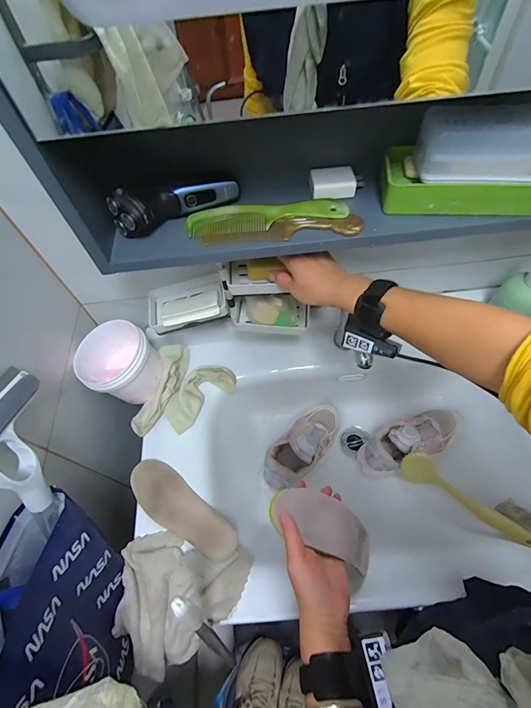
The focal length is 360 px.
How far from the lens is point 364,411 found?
0.765 metres

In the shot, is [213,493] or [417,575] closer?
[417,575]

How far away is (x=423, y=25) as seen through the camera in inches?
18.72

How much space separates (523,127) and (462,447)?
524mm

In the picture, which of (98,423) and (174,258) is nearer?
(174,258)

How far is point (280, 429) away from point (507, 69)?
2.920ft

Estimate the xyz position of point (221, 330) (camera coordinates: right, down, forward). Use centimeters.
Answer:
(-8.8, -4.6, 70.1)

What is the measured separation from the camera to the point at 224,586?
0.508 meters

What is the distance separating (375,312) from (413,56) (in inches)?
14.33

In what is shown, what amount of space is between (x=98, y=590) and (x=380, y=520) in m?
0.448

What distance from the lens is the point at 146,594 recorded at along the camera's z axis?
1.623ft

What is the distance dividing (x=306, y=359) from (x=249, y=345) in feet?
0.390

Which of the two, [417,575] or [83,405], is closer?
[417,575]

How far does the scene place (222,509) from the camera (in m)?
0.594

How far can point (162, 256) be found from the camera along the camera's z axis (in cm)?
42.7

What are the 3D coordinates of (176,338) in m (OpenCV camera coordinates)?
(-0.171, -0.031, 0.681)

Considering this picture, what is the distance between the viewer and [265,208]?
0.431 metres

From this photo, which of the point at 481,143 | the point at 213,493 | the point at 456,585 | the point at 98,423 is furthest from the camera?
the point at 98,423

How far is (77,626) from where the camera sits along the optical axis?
417mm

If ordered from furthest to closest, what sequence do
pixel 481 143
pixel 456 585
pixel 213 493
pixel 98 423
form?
1. pixel 98 423
2. pixel 213 493
3. pixel 456 585
4. pixel 481 143

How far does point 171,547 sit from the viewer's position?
533 millimetres

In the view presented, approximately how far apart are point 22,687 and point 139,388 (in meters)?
0.387

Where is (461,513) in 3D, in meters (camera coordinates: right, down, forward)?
(0.339, 0.275, 0.613)
